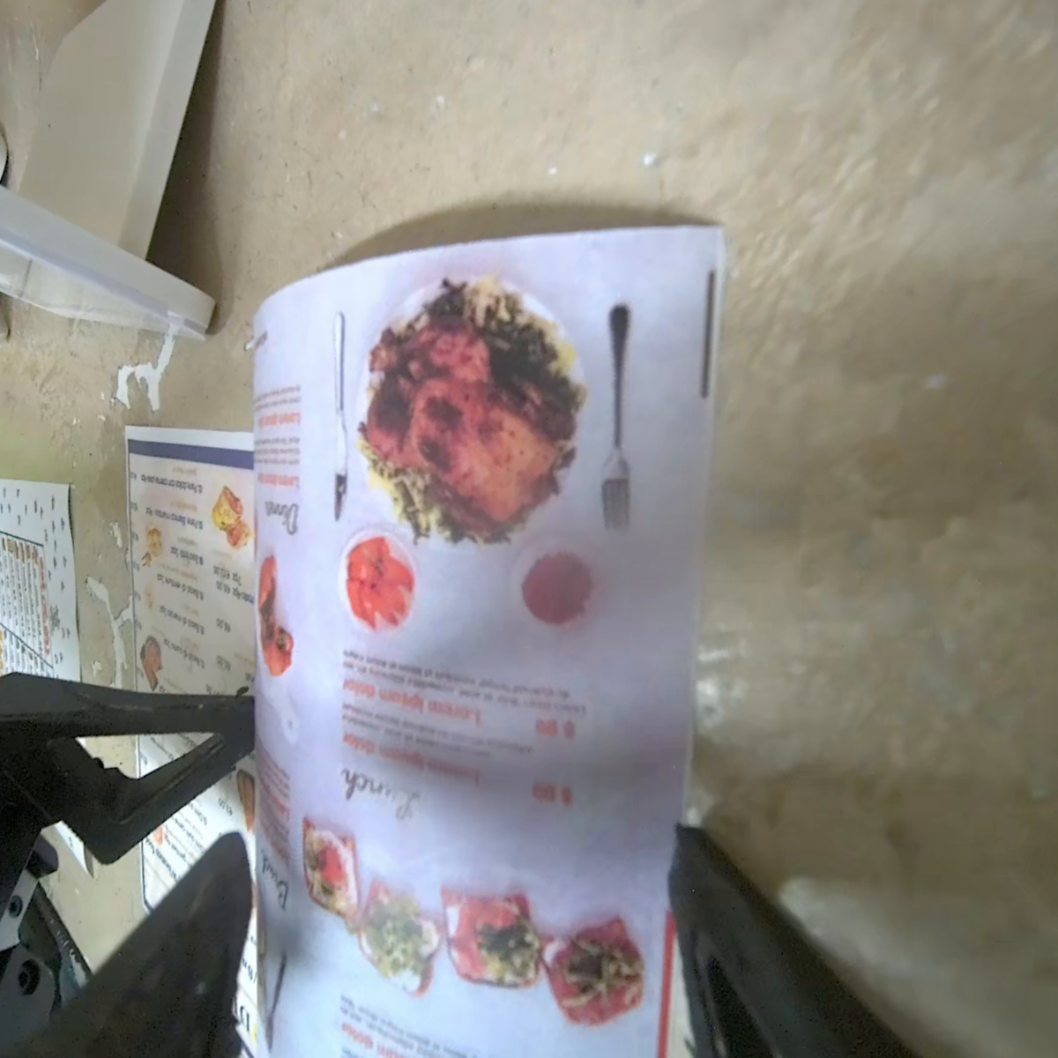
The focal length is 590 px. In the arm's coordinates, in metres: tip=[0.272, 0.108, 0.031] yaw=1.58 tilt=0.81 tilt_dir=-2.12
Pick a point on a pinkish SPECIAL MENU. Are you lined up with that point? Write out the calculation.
Pinkish SPECIAL MENU: at (488, 383)
Going straight down, the gripper lands at: (503, 836)
Gap right in the picture ≈ -0.003 m
Gap up in the picture ≈ 0.072 m
Picture right, in the arm's axes = (cos(yaw), sin(yaw)) = (cos(1.58), sin(1.58)) = (-0.009, 1.000)
Picture up, in the arm's axes = (-sin(yaw), cos(yaw)) = (-1.000, -0.009)
Move = gap right · picture right + gap up · picture up = -0.003 · (-0.009, 1.000) + 0.072 · (-1.000, -0.009) = (-0.072, -0.004) m
New position = tip + move = (0.272, 0.108) + (-0.072, -0.004) = (0.200, 0.104) m
Length of the move = √((-0.072)² + (-0.004)²) = 0.072 m
Lined up (within 0.02 m)? 0.072 ≥ 0.02, so no
